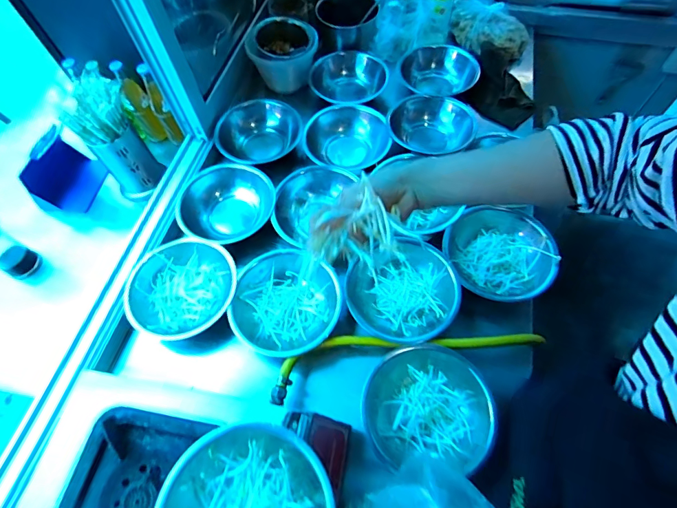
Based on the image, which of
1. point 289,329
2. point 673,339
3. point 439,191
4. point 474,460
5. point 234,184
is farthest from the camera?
point 234,184

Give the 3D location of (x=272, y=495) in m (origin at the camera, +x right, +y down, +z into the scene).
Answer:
(-0.072, 0.266, 0.423)

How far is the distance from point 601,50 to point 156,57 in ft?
3.738

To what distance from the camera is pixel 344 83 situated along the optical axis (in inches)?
37.05

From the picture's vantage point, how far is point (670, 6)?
936 mm

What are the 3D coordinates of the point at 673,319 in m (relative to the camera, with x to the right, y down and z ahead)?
(0.207, 0.040, 0.238)

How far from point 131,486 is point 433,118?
841 mm

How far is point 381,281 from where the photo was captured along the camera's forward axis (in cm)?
66.9

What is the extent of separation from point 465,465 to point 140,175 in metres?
0.837

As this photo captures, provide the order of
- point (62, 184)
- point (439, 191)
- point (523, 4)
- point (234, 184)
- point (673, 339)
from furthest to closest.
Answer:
1. point (523, 4)
2. point (62, 184)
3. point (234, 184)
4. point (439, 191)
5. point (673, 339)

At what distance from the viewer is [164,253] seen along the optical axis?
2.259 ft

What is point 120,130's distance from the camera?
760 mm

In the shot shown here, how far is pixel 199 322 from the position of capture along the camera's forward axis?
65.5cm

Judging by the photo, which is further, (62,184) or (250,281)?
(62,184)

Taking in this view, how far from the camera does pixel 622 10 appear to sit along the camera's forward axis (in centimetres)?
95.7

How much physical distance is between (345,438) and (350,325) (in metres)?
0.198

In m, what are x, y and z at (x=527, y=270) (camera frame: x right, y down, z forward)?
(0.329, 0.028, 0.669)

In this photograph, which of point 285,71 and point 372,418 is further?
point 285,71

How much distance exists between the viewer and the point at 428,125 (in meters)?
0.861

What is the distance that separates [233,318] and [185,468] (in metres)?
0.240

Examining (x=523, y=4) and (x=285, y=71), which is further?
(x=523, y=4)

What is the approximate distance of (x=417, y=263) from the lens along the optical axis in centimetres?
68.2

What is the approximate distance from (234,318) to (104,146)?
0.453m
